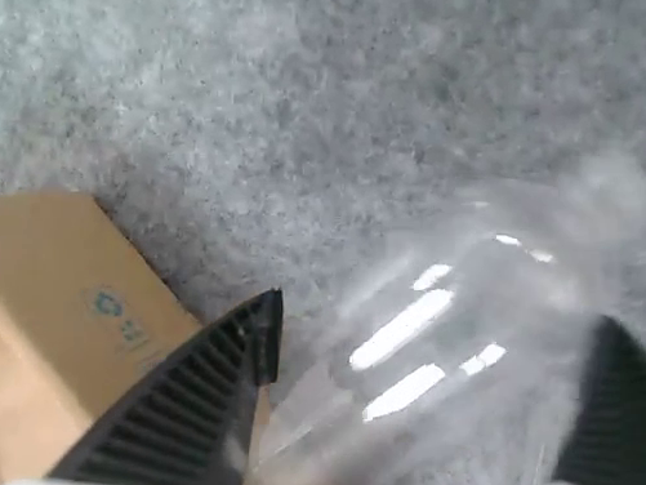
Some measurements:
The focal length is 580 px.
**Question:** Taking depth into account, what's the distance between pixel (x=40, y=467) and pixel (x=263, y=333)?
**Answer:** 14.9 cm.

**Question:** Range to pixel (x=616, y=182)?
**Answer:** 13.3 cm.

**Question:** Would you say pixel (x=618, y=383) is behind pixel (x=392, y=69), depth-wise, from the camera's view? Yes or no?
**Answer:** No.

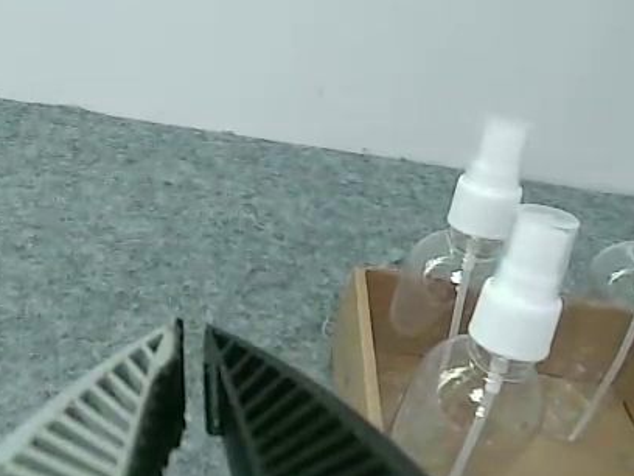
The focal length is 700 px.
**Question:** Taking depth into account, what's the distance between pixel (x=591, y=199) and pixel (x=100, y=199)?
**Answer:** 38.3 cm.

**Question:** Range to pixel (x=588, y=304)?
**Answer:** 35.3 cm.

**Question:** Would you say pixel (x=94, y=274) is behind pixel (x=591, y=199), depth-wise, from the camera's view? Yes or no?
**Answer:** No.

